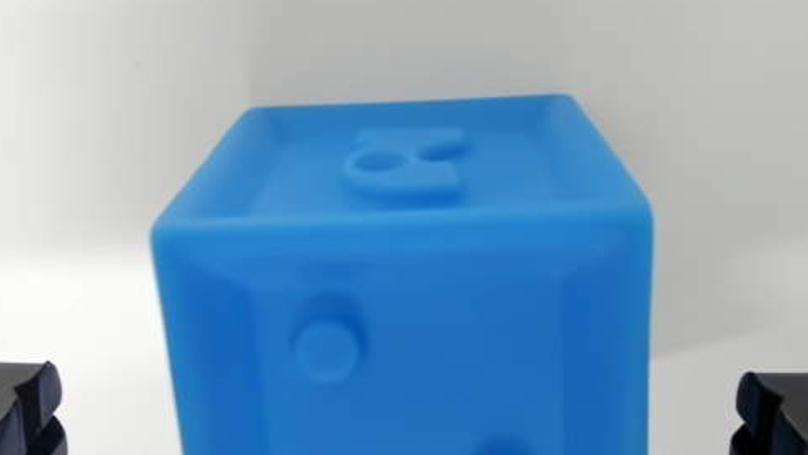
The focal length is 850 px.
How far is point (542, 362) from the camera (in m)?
0.097
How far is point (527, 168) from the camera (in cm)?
10.9
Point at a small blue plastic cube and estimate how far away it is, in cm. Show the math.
Location: (405, 285)
Edges: (168, 330), (648, 330)
Size in the image = 648 - 168 = 480 px
Actual size ≈ 5.3 cm
Depth = focal length · actual size / size in the image = 850 · 5.3 / 480 = 9.4 cm
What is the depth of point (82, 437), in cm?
15.6
